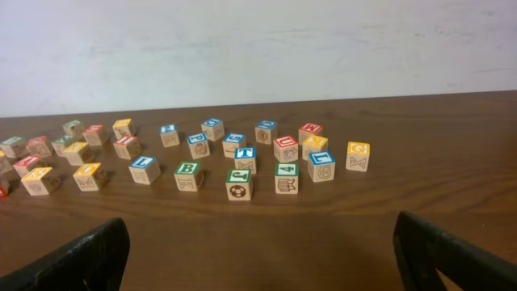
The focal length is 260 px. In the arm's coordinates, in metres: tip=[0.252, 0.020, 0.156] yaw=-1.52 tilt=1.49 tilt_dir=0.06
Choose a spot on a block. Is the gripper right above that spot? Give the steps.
Block: at (239, 183)
Spot straight below the gripper: below the image
Offset right in the image ≈ -0.035 m
Offset up in the image ≈ 0.202 m
Image right, in the arm's axes = (cos(yaw), sin(yaw)) = (cos(-1.52), sin(-1.52)) = (0.051, -0.999)
Image up, in the arm's axes = (-sin(yaw), cos(yaw)) = (0.999, 0.051)
Move = offset right · image right + offset up · image up = -0.035 · (0.051, -0.999) + 0.202 · (0.999, 0.051) = (0.200, 0.045) m
Goal = tip + move = (0.252, 0.020) + (0.200, 0.045) = (0.452, 0.065) m
Length of the move = √(0.200² + 0.045²) = 0.205 m
Lined up (within 0.02 m)? 0.205 ≥ 0.02, so no
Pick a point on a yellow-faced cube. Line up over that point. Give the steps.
Yellow-faced cube: at (90, 176)
Spot straight below the gripper: below the image
Offset right in the image ≈ -0.252 m
Offset up in the image ≈ 0.236 m
Image right, in the arm's axes = (cos(yaw), sin(yaw)) = (cos(-1.52), sin(-1.52)) = (0.051, -0.999)
Image up, in the arm's axes = (-sin(yaw), cos(yaw)) = (0.999, 0.051)
Move = offset right · image right + offset up · image up = -0.252 · (0.051, -0.999) + 0.236 · (0.999, 0.051) = (0.223, 0.264) m
Goal = tip + move = (0.252, 0.020) + (0.223, 0.264) = (0.475, 0.284) m
Length of the move = √(0.223² + 0.264²) = 0.346 m
Lined up already (within 0.02 m)? 0.346 ≥ 0.02, so no
